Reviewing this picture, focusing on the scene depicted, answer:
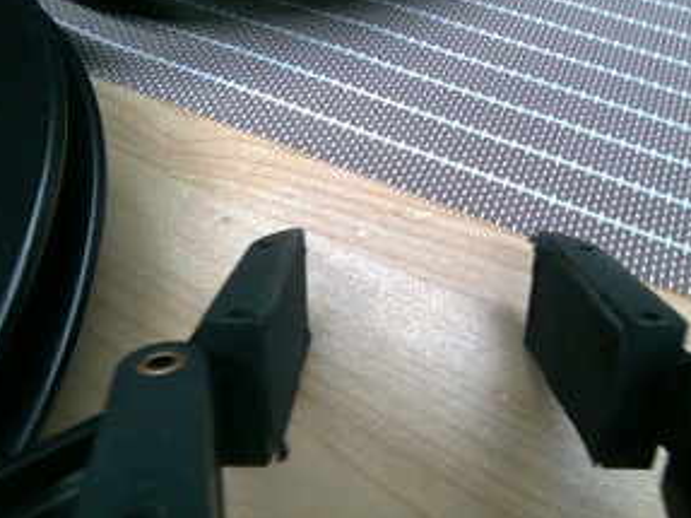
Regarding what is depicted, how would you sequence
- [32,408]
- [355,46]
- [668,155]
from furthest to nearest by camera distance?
[355,46] > [668,155] > [32,408]

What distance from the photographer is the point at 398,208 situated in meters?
0.123

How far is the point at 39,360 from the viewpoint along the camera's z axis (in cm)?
8.3

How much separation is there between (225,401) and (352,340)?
4.0cm

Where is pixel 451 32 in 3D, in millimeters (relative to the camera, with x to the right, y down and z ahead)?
(32, -68, 154)

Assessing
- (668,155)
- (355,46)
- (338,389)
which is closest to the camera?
(338,389)

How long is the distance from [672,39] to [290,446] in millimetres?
157

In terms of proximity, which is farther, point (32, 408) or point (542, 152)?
point (542, 152)

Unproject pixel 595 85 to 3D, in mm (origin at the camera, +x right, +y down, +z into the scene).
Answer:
(70, -48, 141)

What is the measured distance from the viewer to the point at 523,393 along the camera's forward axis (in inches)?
3.96

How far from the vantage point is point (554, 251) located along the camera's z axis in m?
0.086

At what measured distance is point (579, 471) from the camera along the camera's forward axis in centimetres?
9.3

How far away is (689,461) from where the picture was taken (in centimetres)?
6.2

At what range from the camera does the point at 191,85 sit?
0.479ft

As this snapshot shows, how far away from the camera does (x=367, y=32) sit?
0.155 m

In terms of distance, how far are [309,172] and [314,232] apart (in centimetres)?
1.8

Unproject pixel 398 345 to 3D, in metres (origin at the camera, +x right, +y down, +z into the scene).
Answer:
(0.011, 0.018, 0.107)

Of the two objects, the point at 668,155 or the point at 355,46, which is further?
the point at 355,46

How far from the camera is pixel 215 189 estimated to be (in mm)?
129

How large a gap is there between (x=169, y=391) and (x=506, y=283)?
7.6 centimetres

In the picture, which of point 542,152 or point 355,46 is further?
point 355,46

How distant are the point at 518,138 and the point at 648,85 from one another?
4.5cm

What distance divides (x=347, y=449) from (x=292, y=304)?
32 millimetres
